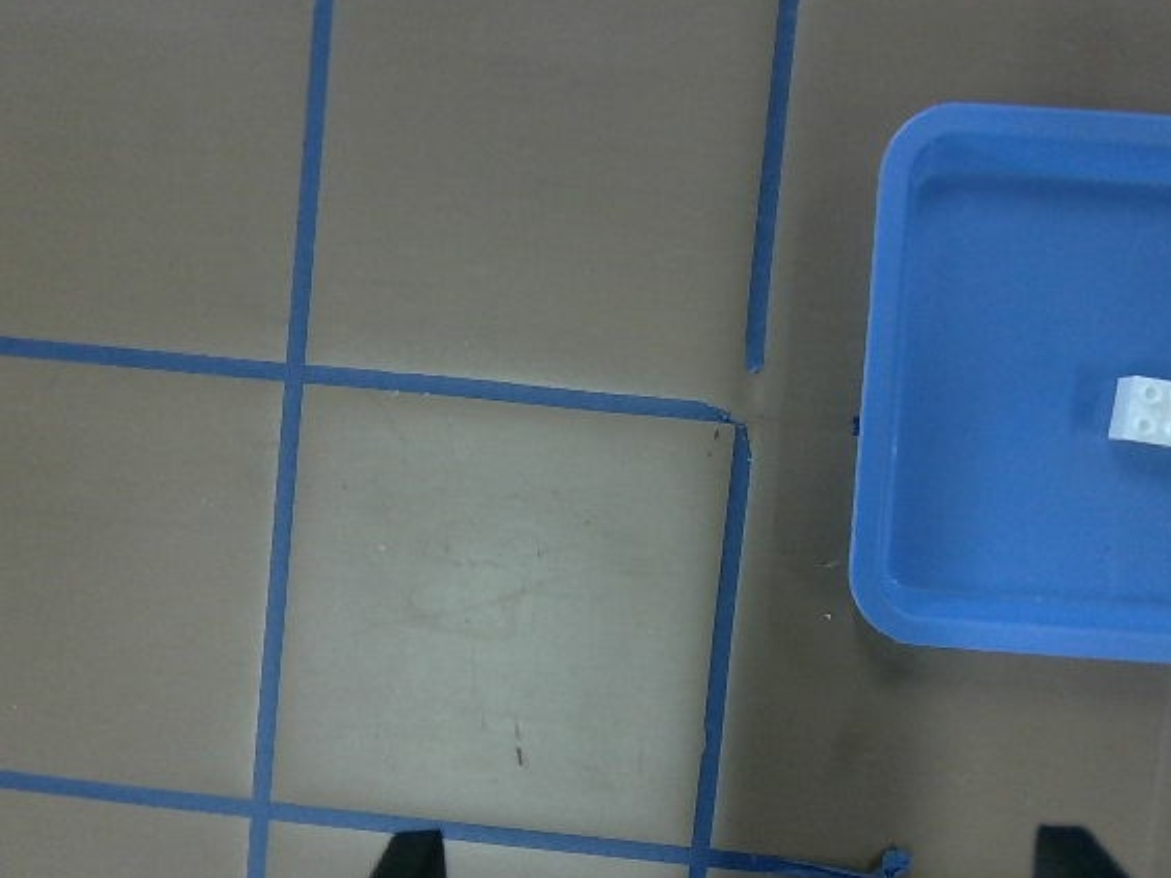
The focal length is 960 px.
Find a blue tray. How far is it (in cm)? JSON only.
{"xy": [1064, 252], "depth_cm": 49.3}
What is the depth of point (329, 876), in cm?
52.6
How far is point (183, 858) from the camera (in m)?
0.528
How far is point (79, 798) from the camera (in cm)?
52.8
